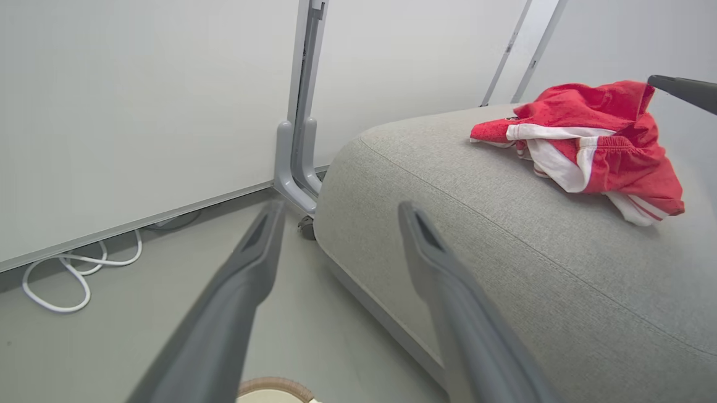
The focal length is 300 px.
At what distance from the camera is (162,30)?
17.55 inches

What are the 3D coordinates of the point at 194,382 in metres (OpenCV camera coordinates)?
(-0.030, 0.033, 0.054)

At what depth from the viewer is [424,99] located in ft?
3.65

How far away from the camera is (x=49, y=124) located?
0.41m

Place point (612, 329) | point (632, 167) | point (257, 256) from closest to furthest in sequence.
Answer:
point (257, 256) → point (612, 329) → point (632, 167)

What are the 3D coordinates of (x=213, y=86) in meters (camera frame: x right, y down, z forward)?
(-0.274, -0.219, 0.554)

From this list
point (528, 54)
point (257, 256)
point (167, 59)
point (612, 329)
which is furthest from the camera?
point (528, 54)

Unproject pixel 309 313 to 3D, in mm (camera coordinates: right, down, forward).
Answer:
(-95, 221, 597)

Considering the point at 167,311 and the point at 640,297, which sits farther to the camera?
the point at 167,311

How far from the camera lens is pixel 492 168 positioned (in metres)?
0.43

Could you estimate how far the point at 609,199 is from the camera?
40.2cm

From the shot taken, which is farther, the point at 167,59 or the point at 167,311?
the point at 167,311

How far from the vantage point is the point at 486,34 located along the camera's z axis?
1147 mm

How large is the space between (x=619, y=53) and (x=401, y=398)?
1.37 meters

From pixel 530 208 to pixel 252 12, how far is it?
22.12 inches

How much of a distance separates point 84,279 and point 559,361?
0.76 meters

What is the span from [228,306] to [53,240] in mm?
656

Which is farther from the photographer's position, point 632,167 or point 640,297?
point 632,167

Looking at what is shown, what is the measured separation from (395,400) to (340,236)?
0.929ft

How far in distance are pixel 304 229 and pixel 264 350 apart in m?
0.30

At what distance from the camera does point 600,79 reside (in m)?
1.13

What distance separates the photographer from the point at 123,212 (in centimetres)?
55.8

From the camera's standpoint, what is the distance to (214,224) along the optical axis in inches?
28.90
